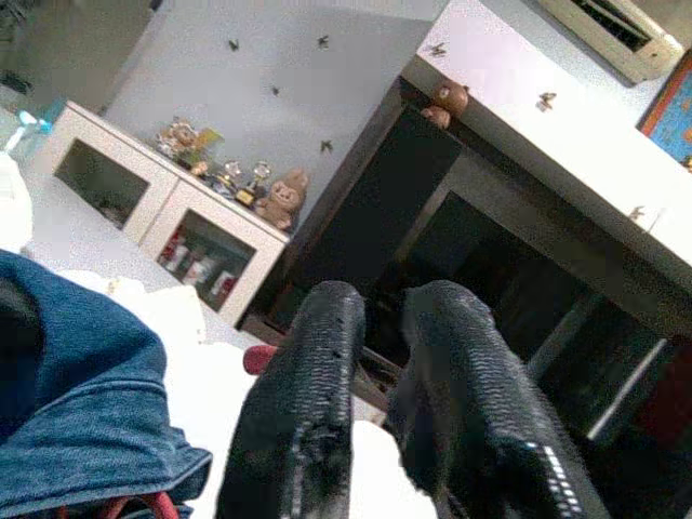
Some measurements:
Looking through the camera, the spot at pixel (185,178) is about 1.302 m away.
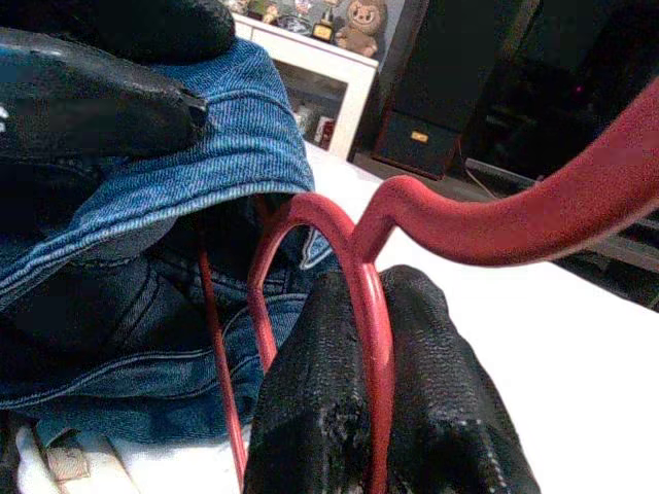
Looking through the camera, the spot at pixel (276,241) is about 0.129 m away.
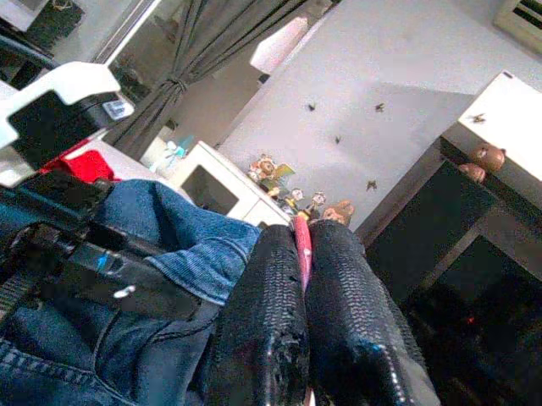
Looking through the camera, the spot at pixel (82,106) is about 0.141 m away.
